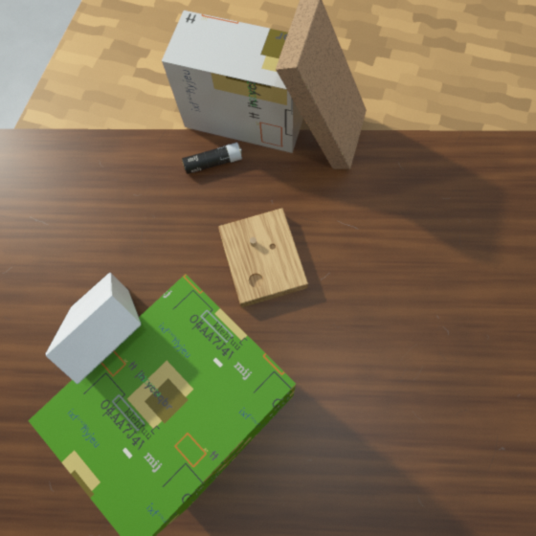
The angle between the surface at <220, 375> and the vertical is 90°.
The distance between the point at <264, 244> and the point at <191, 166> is 9.5 cm.
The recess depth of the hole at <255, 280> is 0.4 cm.
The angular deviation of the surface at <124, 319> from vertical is 61°.
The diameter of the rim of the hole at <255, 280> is 1.2 cm.
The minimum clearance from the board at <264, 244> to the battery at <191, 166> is 5.8 cm.
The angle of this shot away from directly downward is 18°.
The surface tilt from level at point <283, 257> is 0°.
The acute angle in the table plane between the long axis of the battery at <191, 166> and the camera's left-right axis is 16°.
